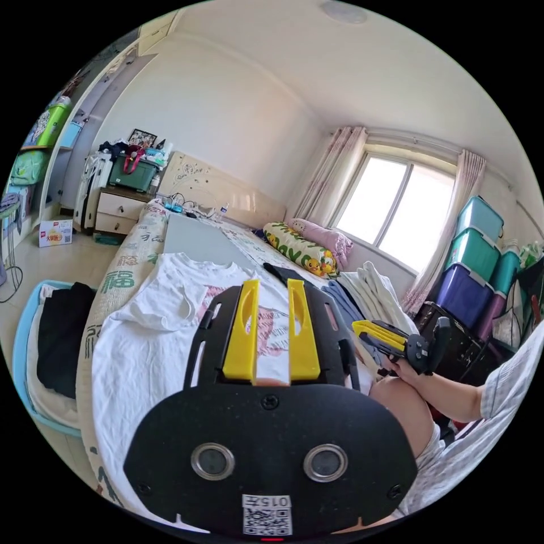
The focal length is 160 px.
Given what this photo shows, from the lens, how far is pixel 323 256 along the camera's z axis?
1.768 meters

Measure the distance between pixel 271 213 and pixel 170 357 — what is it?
303.9 cm

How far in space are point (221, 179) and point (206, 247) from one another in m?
1.859

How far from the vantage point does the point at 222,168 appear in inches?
80.85

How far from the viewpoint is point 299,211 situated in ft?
9.065

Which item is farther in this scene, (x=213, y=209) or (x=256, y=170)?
(x=256, y=170)

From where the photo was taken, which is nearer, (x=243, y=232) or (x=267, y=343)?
(x=267, y=343)

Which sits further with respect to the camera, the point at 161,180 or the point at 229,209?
the point at 229,209

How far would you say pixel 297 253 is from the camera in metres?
1.849

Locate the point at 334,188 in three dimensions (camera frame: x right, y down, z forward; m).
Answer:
(1.014, -1.465, 2.288)

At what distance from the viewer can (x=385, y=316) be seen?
0.555m

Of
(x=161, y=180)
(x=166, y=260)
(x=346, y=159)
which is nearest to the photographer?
(x=166, y=260)

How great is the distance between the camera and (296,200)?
112.67 inches

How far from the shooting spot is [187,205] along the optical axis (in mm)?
1602

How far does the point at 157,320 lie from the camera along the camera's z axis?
28.4cm

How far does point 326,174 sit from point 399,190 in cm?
127.8

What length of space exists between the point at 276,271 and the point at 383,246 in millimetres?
1954

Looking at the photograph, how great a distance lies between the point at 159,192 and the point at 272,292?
2195 millimetres

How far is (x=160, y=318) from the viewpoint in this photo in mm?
293

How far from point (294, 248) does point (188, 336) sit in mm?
1725

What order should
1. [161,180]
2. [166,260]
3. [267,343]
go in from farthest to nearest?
[161,180] > [166,260] > [267,343]

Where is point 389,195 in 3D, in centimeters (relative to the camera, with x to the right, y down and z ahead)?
(186.8, -131.3, 195.1)

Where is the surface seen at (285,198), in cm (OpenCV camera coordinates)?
(23.9, -158.1, 296.2)
